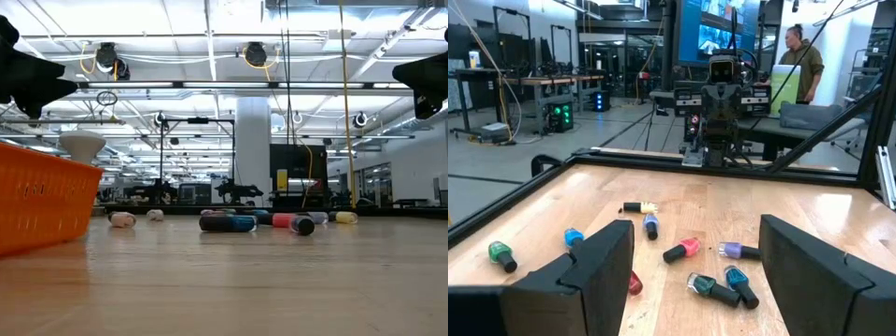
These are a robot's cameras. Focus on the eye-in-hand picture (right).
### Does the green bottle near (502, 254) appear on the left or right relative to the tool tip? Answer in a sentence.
Aligning the TCP with the green bottle near (502, 254) requires a shift to the left.

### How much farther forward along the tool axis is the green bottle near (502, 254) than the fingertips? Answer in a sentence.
The green bottle near (502, 254) lies ahead of the gripper tips, along the gripper axis, by 9 in.

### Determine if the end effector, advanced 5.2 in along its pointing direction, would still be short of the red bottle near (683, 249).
yes

